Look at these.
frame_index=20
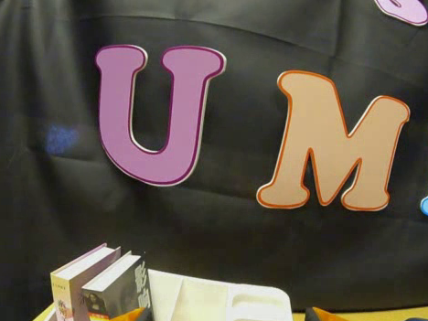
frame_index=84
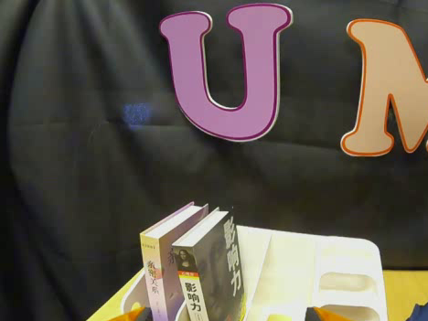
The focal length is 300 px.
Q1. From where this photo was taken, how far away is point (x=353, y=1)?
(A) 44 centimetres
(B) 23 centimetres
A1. A

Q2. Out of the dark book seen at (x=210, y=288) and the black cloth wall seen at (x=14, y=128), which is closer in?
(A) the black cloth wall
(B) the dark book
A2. B

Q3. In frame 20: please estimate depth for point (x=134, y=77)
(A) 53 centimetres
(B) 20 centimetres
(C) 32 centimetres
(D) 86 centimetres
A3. A

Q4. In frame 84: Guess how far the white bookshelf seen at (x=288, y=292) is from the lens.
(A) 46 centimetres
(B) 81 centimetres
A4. A

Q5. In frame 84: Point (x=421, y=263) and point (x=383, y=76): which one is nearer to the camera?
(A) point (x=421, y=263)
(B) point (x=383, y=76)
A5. B

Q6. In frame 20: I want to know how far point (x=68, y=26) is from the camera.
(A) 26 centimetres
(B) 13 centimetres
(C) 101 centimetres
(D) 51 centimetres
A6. D

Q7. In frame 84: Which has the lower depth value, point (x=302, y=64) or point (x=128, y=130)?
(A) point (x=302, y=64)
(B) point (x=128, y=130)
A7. A

